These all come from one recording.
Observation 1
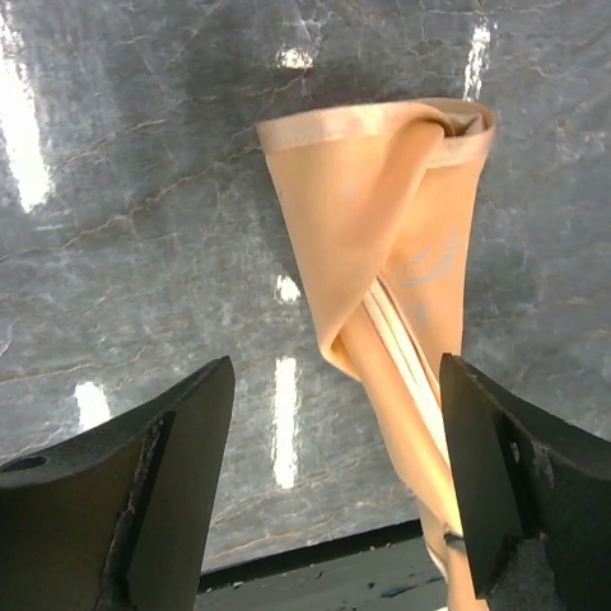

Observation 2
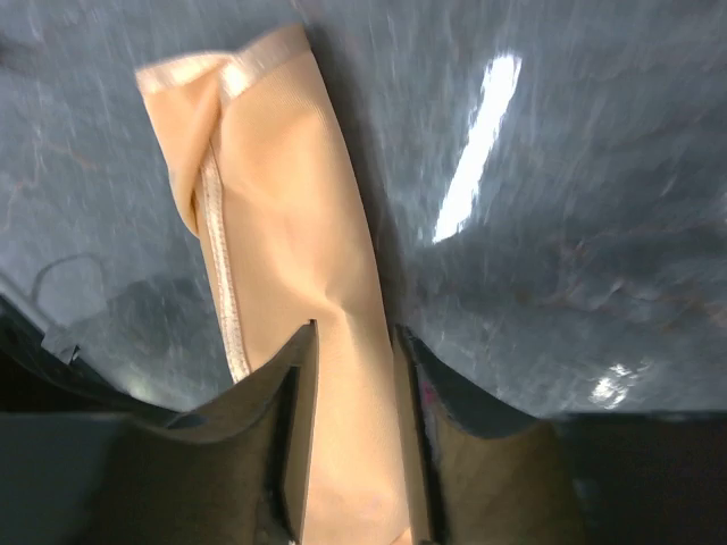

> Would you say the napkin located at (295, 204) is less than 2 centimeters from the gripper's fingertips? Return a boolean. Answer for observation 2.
false
